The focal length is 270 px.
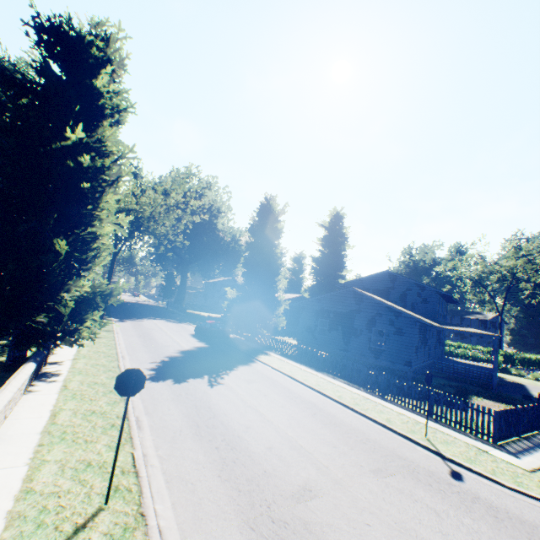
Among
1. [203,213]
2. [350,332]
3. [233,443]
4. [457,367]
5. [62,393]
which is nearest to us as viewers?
[233,443]

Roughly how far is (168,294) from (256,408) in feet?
153

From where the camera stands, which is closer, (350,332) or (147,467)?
(147,467)

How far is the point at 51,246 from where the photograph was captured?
10.4 m

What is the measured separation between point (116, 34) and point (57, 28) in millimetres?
2222

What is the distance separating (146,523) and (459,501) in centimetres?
711

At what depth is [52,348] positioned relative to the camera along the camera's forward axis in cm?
1147

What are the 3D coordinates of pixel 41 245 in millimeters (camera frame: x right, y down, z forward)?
(-9252, -1009, 10945)

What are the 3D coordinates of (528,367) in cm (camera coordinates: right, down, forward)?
(4654, 1754, 4859)

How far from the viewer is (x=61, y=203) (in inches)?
437

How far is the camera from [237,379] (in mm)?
13945

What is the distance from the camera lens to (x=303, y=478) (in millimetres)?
6512

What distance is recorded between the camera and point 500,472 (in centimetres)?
809

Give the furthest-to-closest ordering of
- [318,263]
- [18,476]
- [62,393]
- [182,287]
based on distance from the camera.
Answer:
[182,287]
[318,263]
[62,393]
[18,476]

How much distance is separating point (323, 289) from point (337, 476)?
47.4 m

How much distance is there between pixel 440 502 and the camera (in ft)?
21.0

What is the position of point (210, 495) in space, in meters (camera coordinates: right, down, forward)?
(-1.21, 4.61, 5.51)

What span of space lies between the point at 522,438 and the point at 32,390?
1886 cm

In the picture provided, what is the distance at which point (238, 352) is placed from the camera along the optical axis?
21422 millimetres

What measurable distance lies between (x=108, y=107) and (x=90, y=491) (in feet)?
45.7

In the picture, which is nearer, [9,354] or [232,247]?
[9,354]

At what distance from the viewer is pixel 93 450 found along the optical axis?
6.19m

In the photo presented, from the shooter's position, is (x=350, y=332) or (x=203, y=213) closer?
(x=350, y=332)
